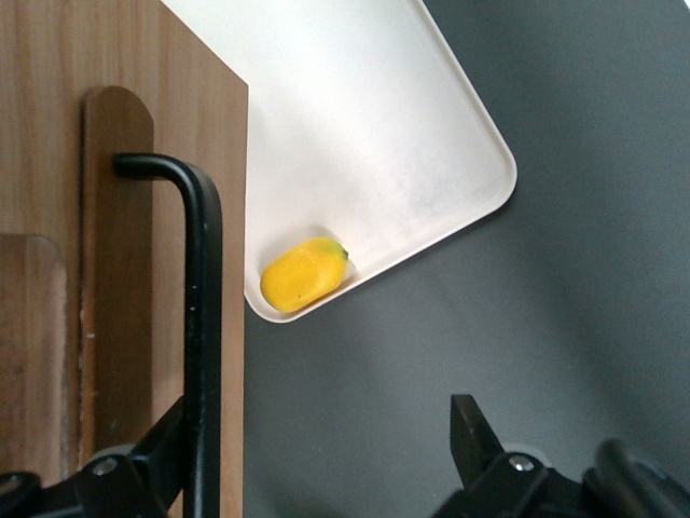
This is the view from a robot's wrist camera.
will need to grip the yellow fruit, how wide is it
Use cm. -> 4.8 cm
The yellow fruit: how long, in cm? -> 8.0 cm
